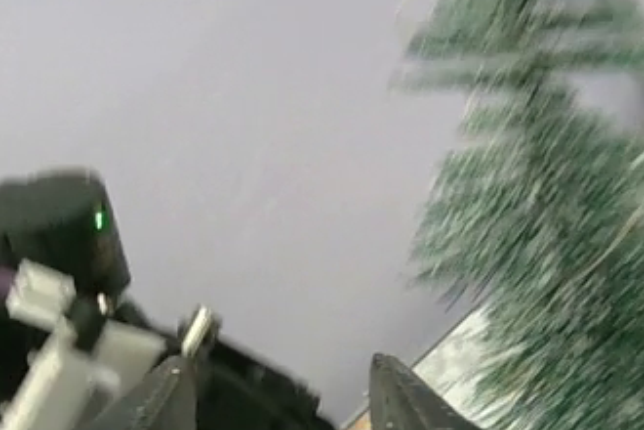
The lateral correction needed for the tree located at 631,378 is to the right.
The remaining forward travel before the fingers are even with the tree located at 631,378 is 0.047 m.
